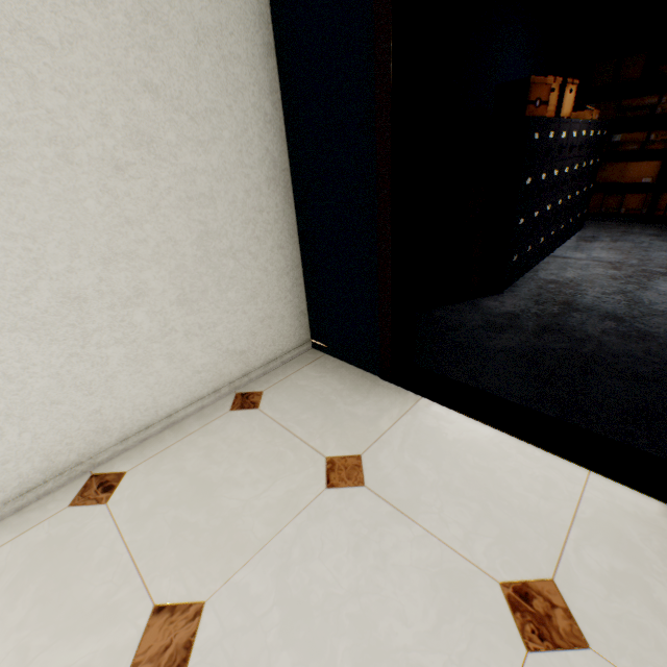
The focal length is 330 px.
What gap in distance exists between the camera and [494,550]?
109 centimetres

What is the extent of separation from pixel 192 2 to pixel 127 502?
2035mm

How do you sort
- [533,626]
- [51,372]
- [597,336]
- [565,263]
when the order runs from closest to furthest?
[533,626] → [51,372] → [597,336] → [565,263]

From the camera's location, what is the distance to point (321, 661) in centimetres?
88

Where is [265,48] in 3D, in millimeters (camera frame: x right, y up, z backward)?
(-325, 1359, -1590)

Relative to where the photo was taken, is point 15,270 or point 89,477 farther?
point 89,477

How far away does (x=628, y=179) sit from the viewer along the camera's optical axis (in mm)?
4836

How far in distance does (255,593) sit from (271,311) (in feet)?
4.55

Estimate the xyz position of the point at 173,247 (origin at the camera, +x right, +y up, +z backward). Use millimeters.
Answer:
(-736, 396, -1534)

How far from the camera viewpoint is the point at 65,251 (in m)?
1.26

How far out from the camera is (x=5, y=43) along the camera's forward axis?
3.36 ft

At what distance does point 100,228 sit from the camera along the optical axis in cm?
132

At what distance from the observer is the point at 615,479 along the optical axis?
4.19 ft

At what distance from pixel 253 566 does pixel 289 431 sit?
2.02 ft

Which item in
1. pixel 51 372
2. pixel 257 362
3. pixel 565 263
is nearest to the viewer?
pixel 51 372

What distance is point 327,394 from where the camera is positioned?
1.89m

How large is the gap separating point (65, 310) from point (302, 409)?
113 cm

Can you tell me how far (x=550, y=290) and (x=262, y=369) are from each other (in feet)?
8.54

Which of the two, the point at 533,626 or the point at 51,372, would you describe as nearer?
the point at 533,626

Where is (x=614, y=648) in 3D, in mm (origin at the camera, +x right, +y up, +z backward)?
(726, -815, -862)

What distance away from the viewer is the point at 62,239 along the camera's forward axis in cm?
124

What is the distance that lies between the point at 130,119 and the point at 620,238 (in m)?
5.40

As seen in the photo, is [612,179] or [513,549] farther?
[612,179]
